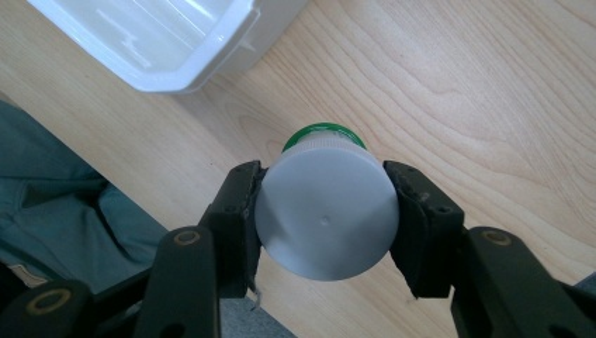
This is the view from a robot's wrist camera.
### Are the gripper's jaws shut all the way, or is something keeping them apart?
Held apart, gripping an object

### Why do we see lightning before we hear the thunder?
Light travels much faster through air than sound does.

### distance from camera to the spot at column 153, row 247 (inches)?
15.4 inches

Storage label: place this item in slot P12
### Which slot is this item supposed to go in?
P12

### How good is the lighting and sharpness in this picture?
The lighting is fairly dim but even, and the picture is a little soft and grainy.

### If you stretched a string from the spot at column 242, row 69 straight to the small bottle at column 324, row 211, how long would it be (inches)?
7.2 inches

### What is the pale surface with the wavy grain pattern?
A wooden tabletop

